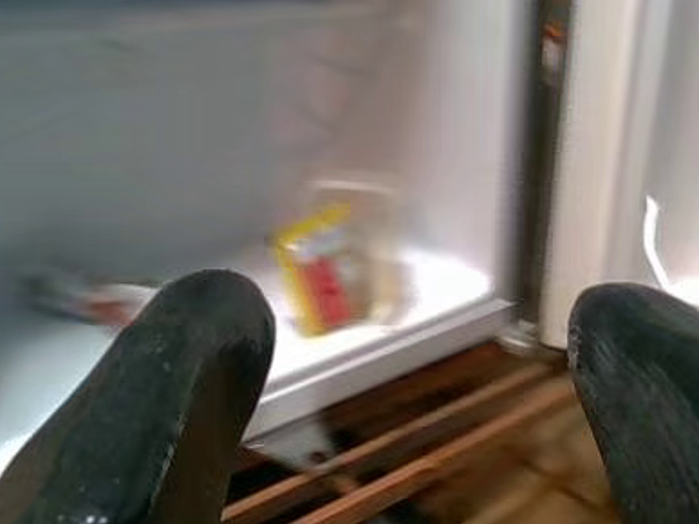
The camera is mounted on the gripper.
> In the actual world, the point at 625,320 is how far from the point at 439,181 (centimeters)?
Looks like 44.2 centimeters.
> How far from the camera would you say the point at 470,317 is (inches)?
About 18.3 inches.
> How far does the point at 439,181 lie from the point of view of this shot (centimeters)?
52.6 centimeters from the camera.
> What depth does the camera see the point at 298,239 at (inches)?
The point at 298,239 sits about 16.3 inches away.
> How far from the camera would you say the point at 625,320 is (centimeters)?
The point at 625,320 sits about 8.9 centimeters away.
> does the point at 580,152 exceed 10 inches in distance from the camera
yes
